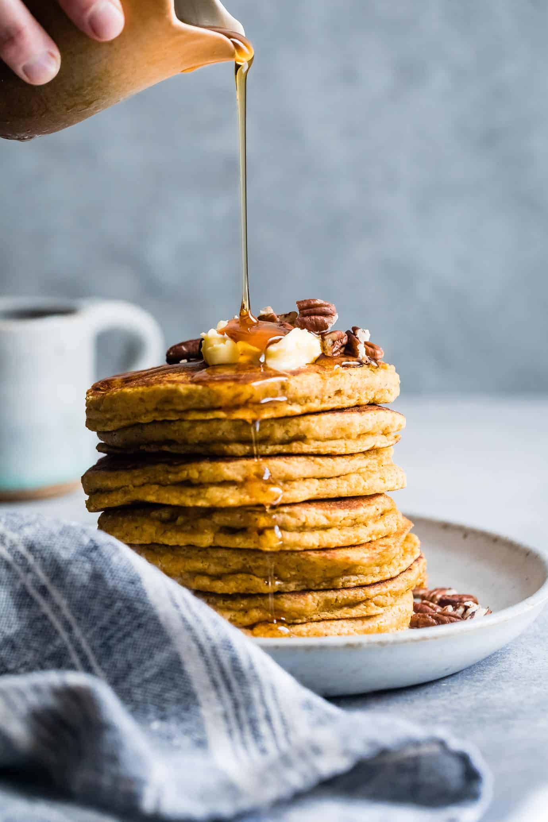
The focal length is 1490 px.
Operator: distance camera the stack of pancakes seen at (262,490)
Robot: 45.7 centimetres
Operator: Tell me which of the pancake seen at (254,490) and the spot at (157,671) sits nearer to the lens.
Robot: the spot at (157,671)
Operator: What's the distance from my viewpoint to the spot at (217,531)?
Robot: 46.4 centimetres
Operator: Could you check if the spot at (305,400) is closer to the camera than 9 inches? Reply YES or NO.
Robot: NO
